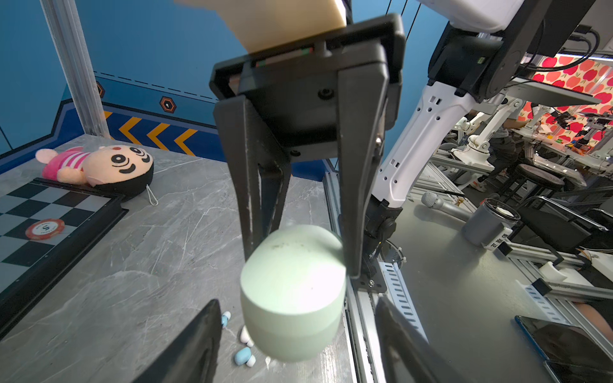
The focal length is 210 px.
(1) distance from camera to the red chip located at (44, 229) (mm)? Tell me briefly.
Solution: Looks like 325 mm.
(2) teleop check: sideways distance from claw to the red chip located at (44, 229) (mm)? Tell me briefly.
Solution: My estimate is 381 mm to the left.
